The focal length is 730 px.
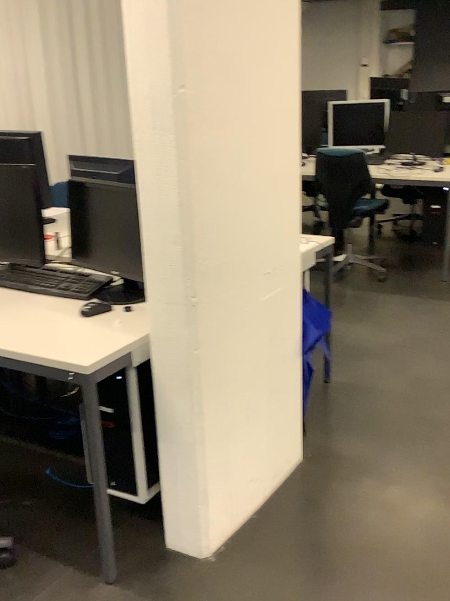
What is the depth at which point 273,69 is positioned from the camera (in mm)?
2249

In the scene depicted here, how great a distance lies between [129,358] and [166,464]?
392 millimetres

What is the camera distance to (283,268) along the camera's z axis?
250 cm

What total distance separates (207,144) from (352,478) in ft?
4.68

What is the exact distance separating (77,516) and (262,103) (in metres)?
1.54

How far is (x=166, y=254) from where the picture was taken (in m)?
2.06

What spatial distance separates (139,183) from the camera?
2.01m

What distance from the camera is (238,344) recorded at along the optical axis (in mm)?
2313

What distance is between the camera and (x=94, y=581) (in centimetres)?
223

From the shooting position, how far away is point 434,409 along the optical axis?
325 centimetres

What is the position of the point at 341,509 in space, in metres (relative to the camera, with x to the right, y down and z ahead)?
(0.42, 0.74, 2.56)

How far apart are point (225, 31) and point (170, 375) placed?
0.99 m

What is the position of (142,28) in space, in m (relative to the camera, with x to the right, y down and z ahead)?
(-0.21, -0.69, 1.87)

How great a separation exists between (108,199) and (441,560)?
64.3 inches

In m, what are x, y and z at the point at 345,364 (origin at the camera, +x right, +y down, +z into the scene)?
(0.63, 0.34, 3.78)

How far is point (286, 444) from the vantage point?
271 cm

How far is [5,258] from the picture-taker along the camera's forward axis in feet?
9.52
